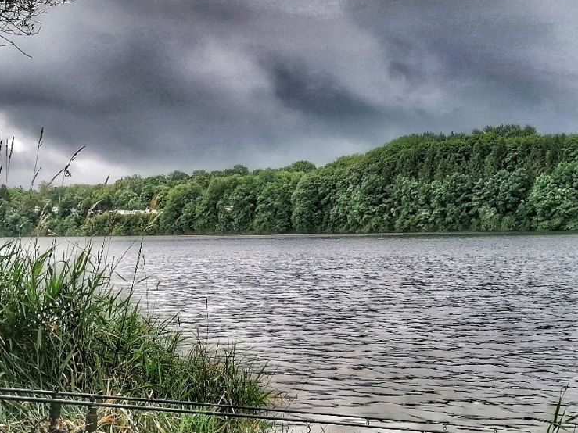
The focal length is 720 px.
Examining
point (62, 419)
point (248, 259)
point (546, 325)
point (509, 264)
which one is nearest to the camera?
point (62, 419)

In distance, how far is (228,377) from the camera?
9534 mm

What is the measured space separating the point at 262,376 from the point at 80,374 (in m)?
6.29

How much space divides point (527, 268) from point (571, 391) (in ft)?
109

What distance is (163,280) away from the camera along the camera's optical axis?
34497 millimetres

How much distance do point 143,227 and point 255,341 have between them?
366 inches

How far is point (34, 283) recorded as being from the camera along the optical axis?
6938 mm

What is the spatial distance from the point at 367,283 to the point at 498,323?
14.8 m

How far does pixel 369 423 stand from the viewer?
419 inches

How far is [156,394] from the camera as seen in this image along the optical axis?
829cm

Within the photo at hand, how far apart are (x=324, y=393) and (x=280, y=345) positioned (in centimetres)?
506

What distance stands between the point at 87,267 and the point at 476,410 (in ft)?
22.7

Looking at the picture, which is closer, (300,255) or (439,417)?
(439,417)

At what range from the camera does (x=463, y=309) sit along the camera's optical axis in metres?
25.5

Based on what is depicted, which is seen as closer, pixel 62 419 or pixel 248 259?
pixel 62 419

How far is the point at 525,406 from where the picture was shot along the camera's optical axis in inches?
460

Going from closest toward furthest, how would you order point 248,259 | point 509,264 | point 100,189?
point 100,189, point 509,264, point 248,259

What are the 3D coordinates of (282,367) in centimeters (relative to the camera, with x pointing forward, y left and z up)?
(1437, 14, -308)

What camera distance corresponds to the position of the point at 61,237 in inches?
316

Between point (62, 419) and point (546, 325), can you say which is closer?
point (62, 419)

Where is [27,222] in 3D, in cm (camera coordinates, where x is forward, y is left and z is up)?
(759, 286, -6)

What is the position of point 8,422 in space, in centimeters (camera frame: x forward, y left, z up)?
(576, 240, -176)

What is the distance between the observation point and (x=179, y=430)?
24.8 feet
